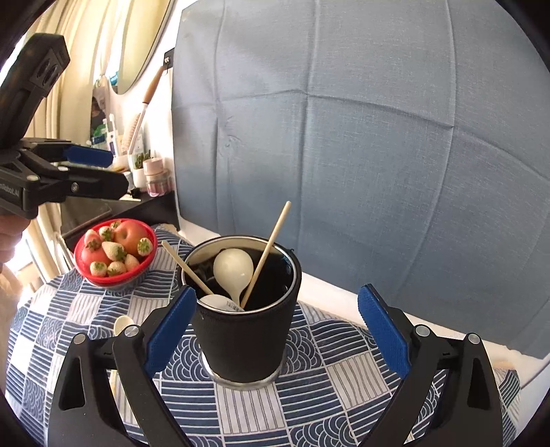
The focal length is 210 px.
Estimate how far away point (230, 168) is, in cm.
39.7
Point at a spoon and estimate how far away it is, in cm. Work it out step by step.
Position in the image: (233, 267)
Edge pixels: (223, 288), (242, 250)
Span in pixels = √((242 − 223)² + (288 − 250)²) = 42 px
Real span ≈ 4.5 cm
Depth = focal length × real span ÷ span in pixels = 210 × 4.5 ÷ 42 = 22.5 cm
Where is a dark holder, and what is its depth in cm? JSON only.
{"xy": [241, 345], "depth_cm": 15.4}
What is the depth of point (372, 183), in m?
0.262
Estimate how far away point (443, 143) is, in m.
0.184
